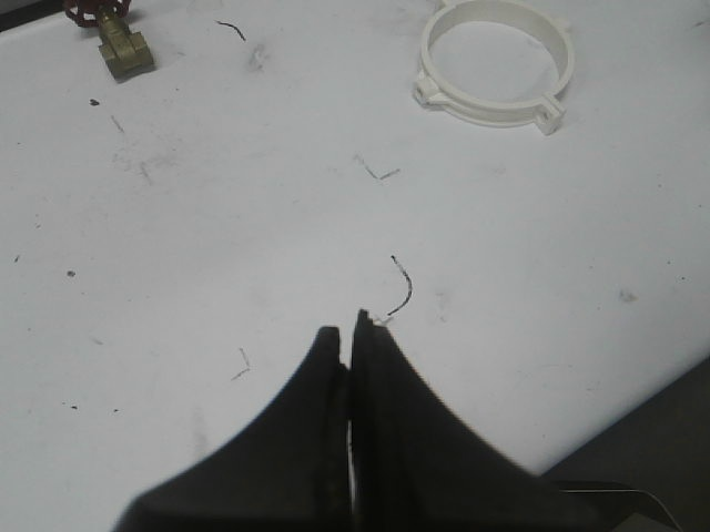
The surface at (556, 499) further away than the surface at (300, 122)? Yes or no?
No.
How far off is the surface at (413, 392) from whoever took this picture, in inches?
3.6
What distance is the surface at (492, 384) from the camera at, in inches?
12.5
